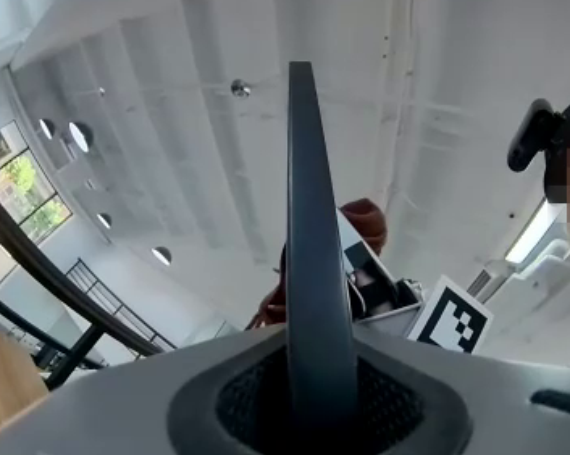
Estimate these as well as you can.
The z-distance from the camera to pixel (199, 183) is 4.90 meters.
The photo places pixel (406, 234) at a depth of 3.22 meters.
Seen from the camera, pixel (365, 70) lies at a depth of 2.04 meters.
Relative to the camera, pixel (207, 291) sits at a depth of 6.28 meters.
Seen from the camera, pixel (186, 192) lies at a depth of 5.20 meters.
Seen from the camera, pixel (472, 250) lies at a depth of 2.77 meters.
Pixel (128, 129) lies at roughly 4.63 meters from the camera.
